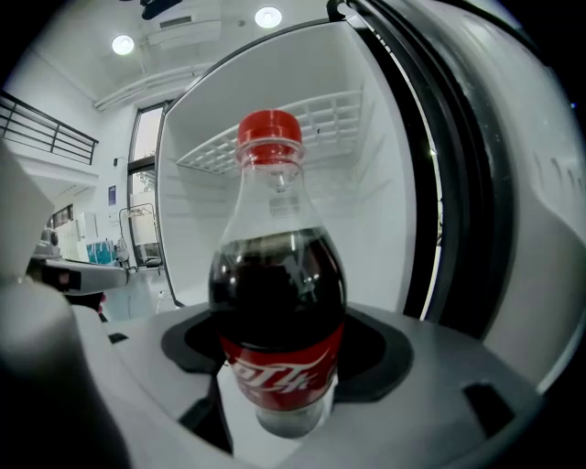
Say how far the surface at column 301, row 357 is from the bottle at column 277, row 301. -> ~47 mm
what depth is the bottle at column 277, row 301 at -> ~67 mm
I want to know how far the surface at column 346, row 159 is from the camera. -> ~270 mm
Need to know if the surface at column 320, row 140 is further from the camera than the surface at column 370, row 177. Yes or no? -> Yes
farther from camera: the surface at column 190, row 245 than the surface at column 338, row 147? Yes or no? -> Yes
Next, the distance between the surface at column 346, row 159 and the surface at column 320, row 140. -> ~85 mm
